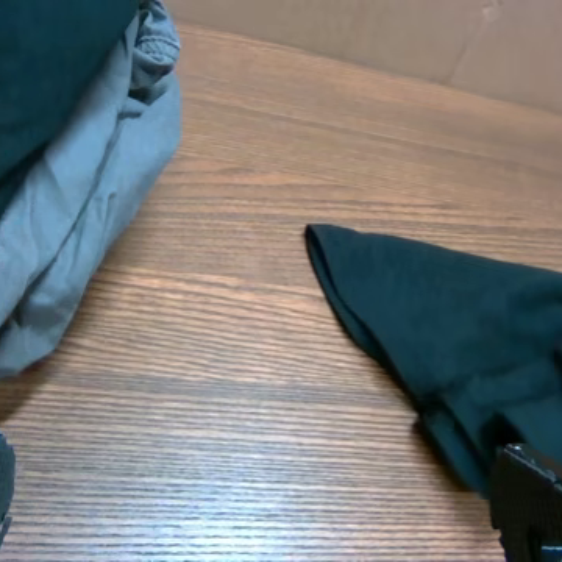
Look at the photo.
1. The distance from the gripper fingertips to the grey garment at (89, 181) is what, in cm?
14.0 cm
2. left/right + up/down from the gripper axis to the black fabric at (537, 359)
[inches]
6.9 in to the right and 4.3 in down
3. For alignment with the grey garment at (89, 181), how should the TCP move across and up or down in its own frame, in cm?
6.4 cm to the left and 2.1 cm up
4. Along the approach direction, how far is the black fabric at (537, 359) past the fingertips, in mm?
189 mm
